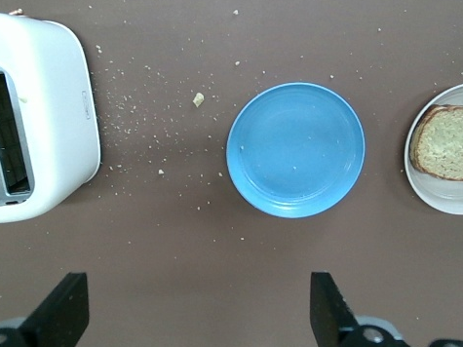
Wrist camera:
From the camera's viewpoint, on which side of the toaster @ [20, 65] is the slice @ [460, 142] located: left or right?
right
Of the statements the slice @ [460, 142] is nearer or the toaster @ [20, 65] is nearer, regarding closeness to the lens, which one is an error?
the slice is nearer
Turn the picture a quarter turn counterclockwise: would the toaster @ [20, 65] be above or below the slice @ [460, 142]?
below
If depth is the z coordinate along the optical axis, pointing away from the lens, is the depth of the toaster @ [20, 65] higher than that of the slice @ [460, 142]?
no
